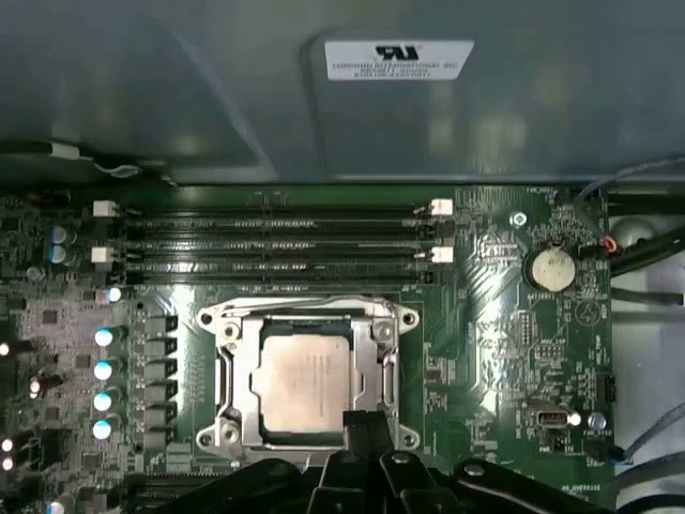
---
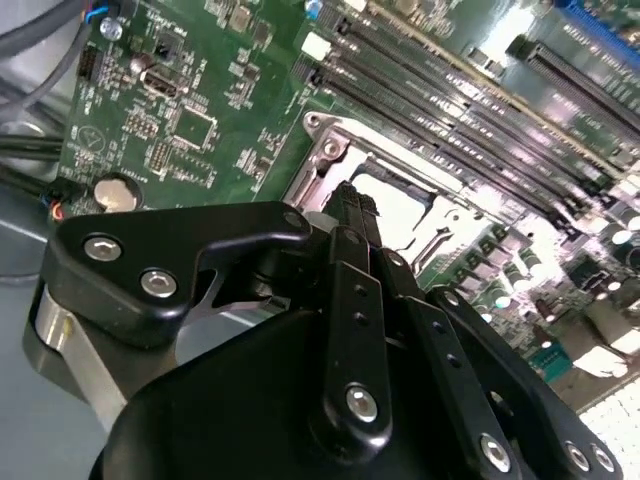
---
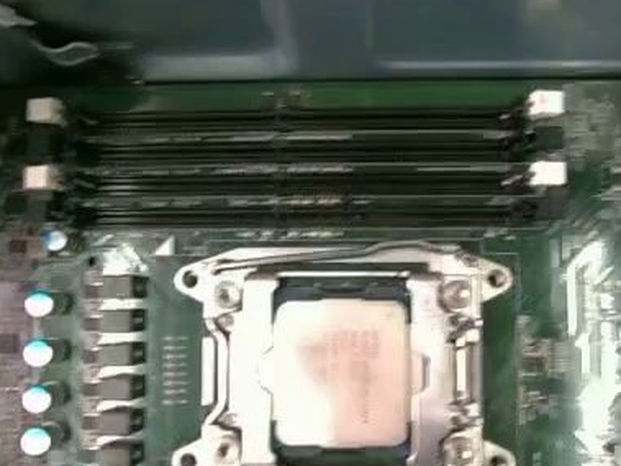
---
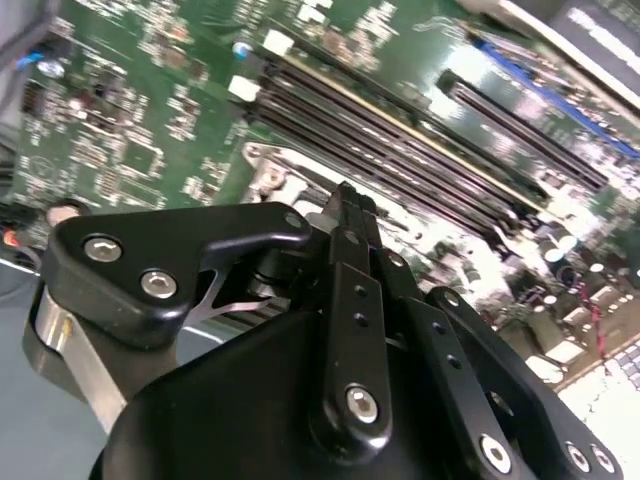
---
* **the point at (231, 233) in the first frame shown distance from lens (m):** 0.20
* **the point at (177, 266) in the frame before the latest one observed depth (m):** 0.20
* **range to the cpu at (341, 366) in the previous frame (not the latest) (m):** 0.19
